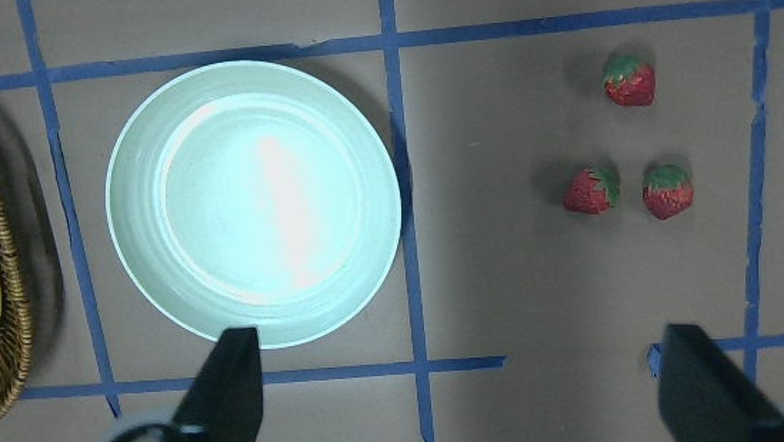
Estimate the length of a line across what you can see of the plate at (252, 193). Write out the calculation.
True size ≈ 19.3 cm
Edge pixels: (108, 180), (398, 225)
Apparent size = √((398 - 108)² + (225 - 180)²) = 293 px
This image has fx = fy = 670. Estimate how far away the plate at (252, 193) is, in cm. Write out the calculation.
Distance = focal length × true size / apparent size = 670 × 19.3 / 293 = 44.1 cm
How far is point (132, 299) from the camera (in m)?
0.483
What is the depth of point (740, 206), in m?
0.454
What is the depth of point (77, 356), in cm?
49.6
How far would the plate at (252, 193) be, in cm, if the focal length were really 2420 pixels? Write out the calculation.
Distance = focal length × true size / apparent size = 2420 × 19.3 / 293 = 159.4 cm
